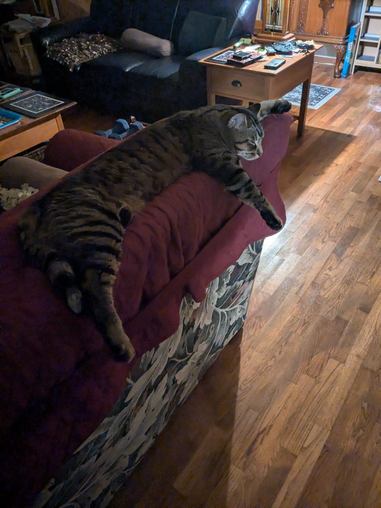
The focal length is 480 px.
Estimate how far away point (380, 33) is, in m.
4.03
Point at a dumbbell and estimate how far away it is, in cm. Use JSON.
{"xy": [115, 130], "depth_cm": 279.7}
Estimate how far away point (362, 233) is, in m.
2.63
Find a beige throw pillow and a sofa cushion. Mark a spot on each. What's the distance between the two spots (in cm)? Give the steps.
Beige throw pillow: pixel (145, 43), depth ≈ 365.9 cm
Sofa cushion: pixel (118, 61), depth ≈ 359.2 cm
Difference in the image plane ≈ 25.8 cm
Depth difference = 365.9 - 359.2 = 6.7 cm
Distance = sqrt(difference in the image plane^2 + depth difference^2) = sqrt(25.8^2 + 6.7^2) = 26.7 cm
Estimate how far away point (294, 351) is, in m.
2.18
